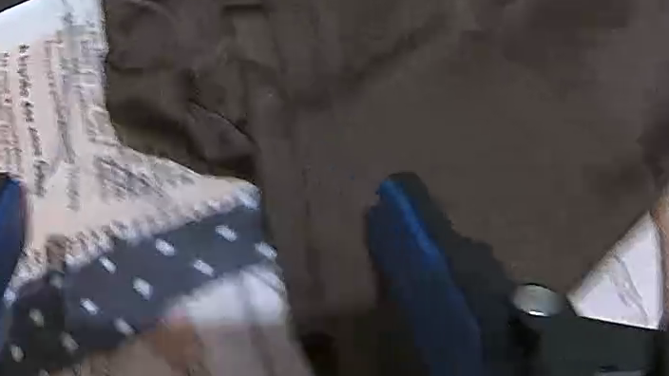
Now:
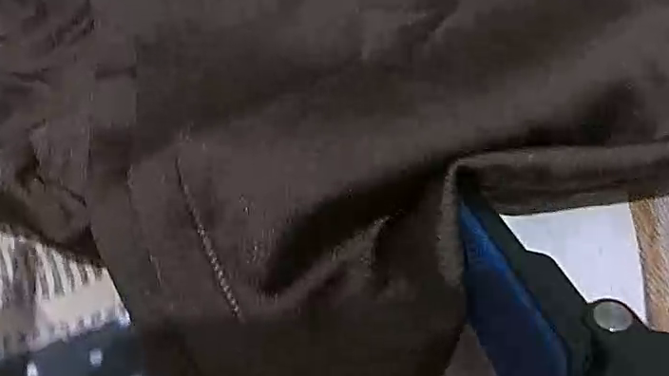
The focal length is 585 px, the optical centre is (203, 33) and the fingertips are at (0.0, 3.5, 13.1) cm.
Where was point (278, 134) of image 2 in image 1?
[393, 77]
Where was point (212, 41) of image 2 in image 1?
out of view
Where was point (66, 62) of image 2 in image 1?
out of view
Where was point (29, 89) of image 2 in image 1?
[154, 12]
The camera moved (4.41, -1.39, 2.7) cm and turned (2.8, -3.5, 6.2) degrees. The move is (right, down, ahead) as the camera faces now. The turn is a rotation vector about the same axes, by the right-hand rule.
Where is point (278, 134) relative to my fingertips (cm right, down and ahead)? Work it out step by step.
Match in image 1: (393, 77)
Lens distortion: small
With the camera's turn undone = (393, 77) rotated by (-2.8, 3.5, -6.2) degrees = (440, 84)
Shift in x = 440 - 278 = 162 px
Pixels from centre = 440 - 203 = 237 px
Depth = (focal length * move right - pixels from centre * move ahead) / shift = (585 * 4.41 - 237 * 2.7) / 162 = (2579.85 - 639.9) / 162 = 1939.95 / 162 = 12.0 cm
Right of the camera = (x - centre x) * depth / focal length = (278 - 203) * 12.0 / 585 = 1.5 cm
Down from the camera = (y - centre y) * depth / focal length = (134 - 33) * 12.0 / 585 = 2.1 cm
Offset = (right, down, depth) - fingertips = (1.5, 2.1, 12.0) - (0.0, 3.5, 13.1) = (1.5, -1.4, -1.1) cm
Between the fingers? maybe
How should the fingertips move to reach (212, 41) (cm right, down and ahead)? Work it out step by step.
Match in image 1: out of view, so can't triangulate
Estimated depth ≈ 14.4 cm
Right of the camera = (x - centre x) * depth / focal length = (212 - 203) * 14.4 / 585 = 0.2 cm
Down from the camera = (y - centre y) * depth / focal length = (41 - 33) * 14.4 / 585 = 0.2 cm
Offset = (right, down, depth) - fingertips = (0.2, 0.2, 14.4) - (0.0, 3.5, 13.1) = (0.2, -3.3, 1.3) cm
Between the fingers? no
